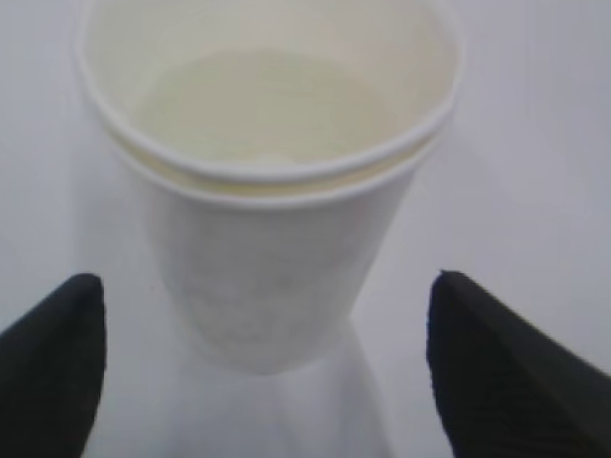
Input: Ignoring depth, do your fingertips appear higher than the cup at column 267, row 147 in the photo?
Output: no
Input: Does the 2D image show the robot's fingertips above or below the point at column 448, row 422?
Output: above
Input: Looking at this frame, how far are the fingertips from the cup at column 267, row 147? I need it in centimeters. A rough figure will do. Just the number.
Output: 6
